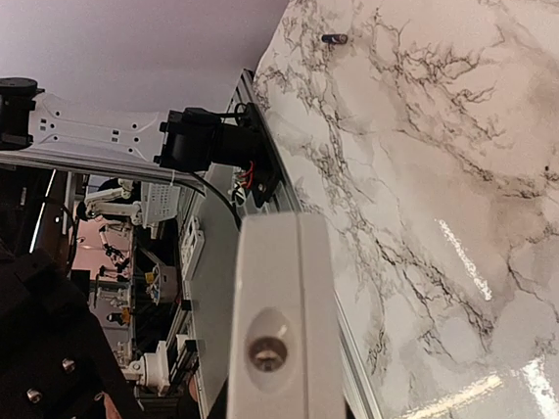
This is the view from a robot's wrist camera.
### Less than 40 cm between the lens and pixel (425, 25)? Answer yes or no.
Yes

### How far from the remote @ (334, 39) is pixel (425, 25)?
13.0 cm

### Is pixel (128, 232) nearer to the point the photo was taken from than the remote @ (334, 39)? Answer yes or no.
No

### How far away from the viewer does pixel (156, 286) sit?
230.2 cm

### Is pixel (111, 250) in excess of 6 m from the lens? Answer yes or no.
No

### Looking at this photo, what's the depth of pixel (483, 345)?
17.2 cm

